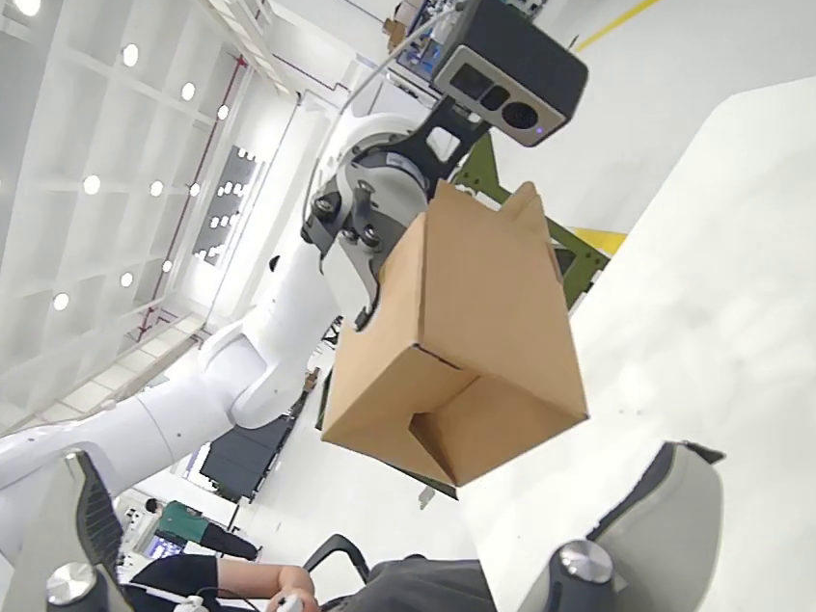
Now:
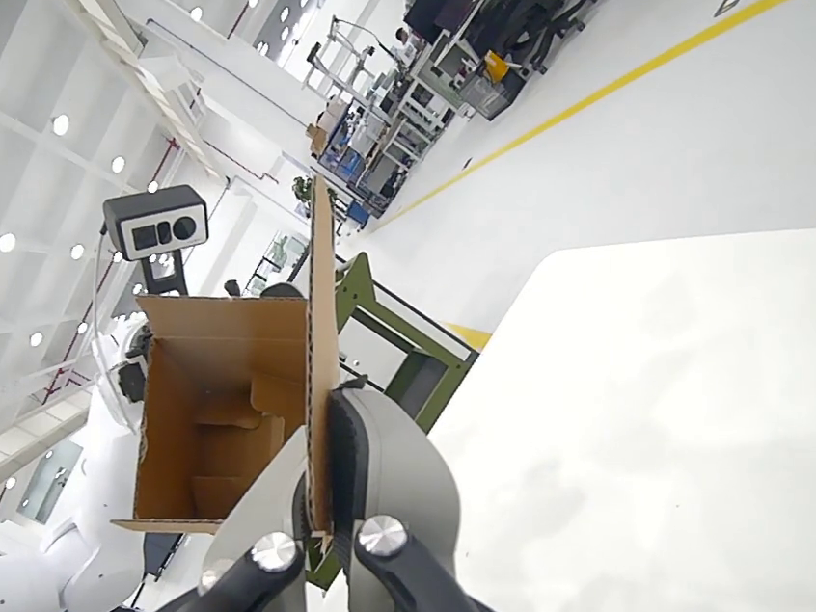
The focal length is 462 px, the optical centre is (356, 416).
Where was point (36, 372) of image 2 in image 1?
[129, 311]
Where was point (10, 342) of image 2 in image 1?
[104, 284]
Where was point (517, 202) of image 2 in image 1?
[633, 79]
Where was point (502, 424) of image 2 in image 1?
[677, 285]
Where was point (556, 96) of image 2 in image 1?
out of view
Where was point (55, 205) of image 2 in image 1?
[132, 142]
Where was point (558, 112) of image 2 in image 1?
out of view
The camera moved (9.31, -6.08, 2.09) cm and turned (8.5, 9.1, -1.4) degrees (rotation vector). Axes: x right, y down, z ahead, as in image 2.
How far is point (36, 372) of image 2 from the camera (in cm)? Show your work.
Match in image 1: (129, 311)
Lens distortion: too large to triangulate
Depth ≈ 538.7 cm
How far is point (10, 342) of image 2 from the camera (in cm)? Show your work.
Match in image 1: (104, 284)
Lens distortion: too large to triangulate
Depth ≈ 488.7 cm
